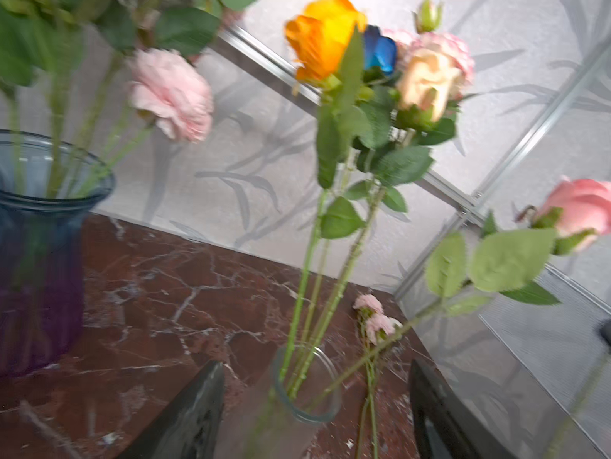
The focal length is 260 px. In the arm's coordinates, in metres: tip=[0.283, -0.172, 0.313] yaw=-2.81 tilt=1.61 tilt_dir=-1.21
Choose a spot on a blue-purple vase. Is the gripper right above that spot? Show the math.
Blue-purple vase: pixel (18, 256)
Going straight down, the gripper lands: below the image
Offset right in the image ≈ -0.198 m
Offset up in the image ≈ 0.131 m
Image right, in the arm's axes = (cos(yaw), sin(yaw)) = (cos(-2.81), sin(-2.81)) = (-0.946, -0.326)
Image up, in the arm's axes = (-sin(yaw), cos(yaw)) = (0.326, -0.946)
Move = offset right * image right + offset up * image up = -0.198 * (-0.946, -0.326) + 0.131 * (0.326, -0.946) = (0.230, -0.059) m
Target = tip + move = (0.283, -0.172) + (0.230, -0.059) = (0.513, -0.231) m
Length of the move = sqrt(0.230^2 + (-0.059)^2) = 0.237 m
Lined up (within 0.02 m)? 0.237 >= 0.02, so no
